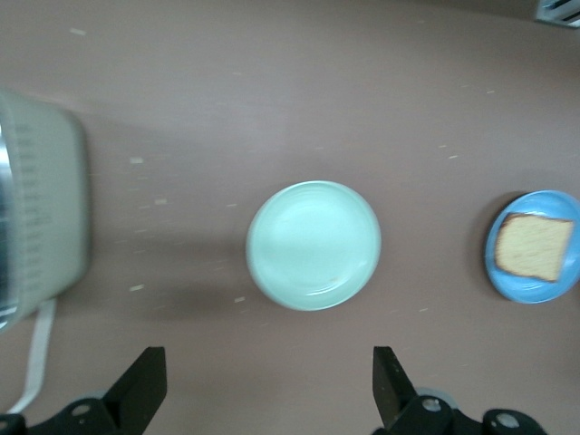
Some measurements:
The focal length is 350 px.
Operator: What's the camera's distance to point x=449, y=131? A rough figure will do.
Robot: 0.57 m.
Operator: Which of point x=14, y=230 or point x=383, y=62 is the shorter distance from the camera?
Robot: Point x=14, y=230.
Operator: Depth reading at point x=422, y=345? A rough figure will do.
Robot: 0.61 m.
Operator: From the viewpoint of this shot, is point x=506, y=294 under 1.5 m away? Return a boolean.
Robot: True
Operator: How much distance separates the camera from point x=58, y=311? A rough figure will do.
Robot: 0.50 m.
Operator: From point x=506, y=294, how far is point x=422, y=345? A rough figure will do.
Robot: 0.17 m.
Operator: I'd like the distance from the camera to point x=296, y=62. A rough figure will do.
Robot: 0.51 m.
